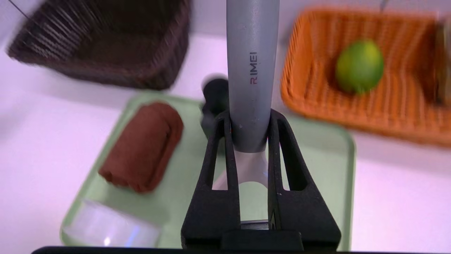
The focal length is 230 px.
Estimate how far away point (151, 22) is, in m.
0.472
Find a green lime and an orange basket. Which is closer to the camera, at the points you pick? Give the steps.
Green lime: at (359, 66), depth ≈ 32.0 cm
Orange basket: at (316, 106), depth ≈ 28.1 cm
Depths: 28.1 < 32.0
Closer to the camera: orange basket
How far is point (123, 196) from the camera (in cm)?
34.5
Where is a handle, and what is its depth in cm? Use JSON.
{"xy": [252, 64], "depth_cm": 11.2}
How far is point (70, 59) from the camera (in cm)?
49.4
